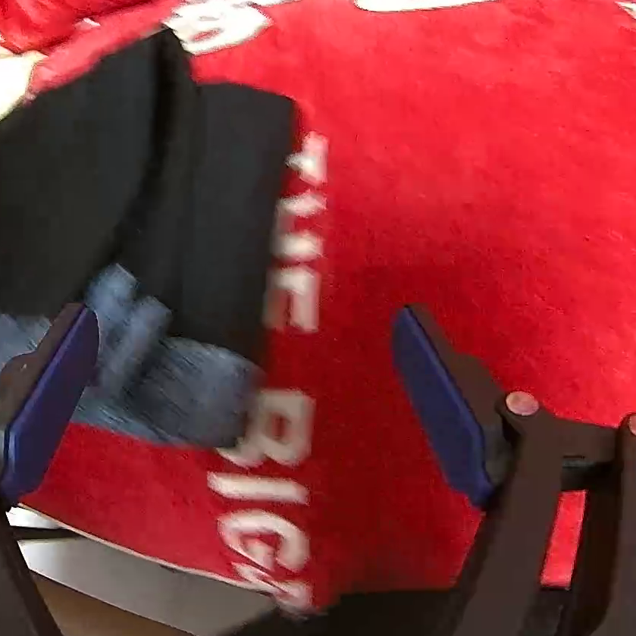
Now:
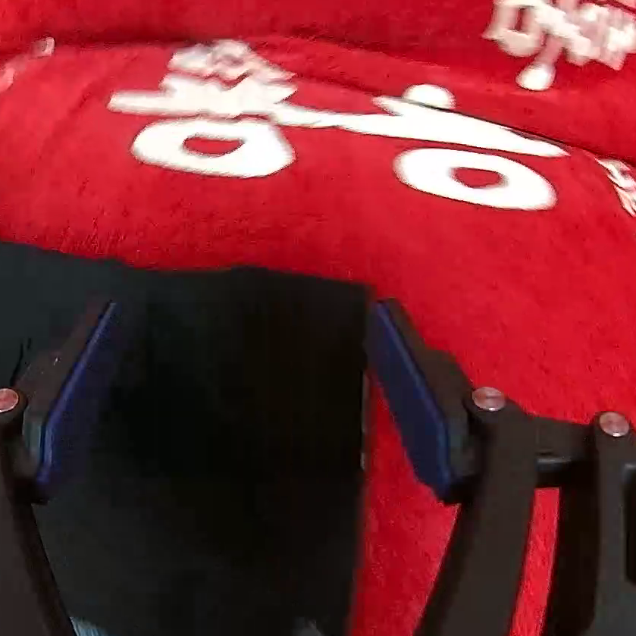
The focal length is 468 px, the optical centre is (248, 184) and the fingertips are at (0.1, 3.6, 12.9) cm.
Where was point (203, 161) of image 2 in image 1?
[201, 44]
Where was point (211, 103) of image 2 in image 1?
[209, 11]
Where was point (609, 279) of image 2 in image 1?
[591, 41]
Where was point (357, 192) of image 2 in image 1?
[320, 27]
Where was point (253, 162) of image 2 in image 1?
[237, 33]
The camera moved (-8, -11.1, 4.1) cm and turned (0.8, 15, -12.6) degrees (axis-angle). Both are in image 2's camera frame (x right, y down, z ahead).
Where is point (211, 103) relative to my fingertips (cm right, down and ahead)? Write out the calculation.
In image 1: (209, 11)
Lens distortion: too large to triangulate
Depth ≈ 36.8 cm
Right of the camera = (x − centre x) × depth / focal length = (211 − 248) × 36.8 / 468 = -2.9 cm
Down from the camera = (y − centre y) × depth / focal length = (103 − 184) × 36.8 / 468 = -6.4 cm
Offset = (right, down, depth) − fingertips = (-2.9, -6.4, 36.8) − (0.1, 3.6, 12.9) = (-3.0, -10.0, 23.9) cm
Would closing now pinch that exact spot? no
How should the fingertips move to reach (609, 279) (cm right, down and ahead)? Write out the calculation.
In image 1: (591, 41)
Lens distortion: too large to triangulate
Depth ≈ 23.9 cm
Right of the camera ≈ 24.3 cm
Down from the camera ≈ 6.4 cm
Offset = (right, down, depth) − fingertips = (24.3, 6.4, 23.9) − (0.1, 3.6, 12.9) = (24.2, 2.8, 11.0) cm
Would closing now pinch that exact spot? no
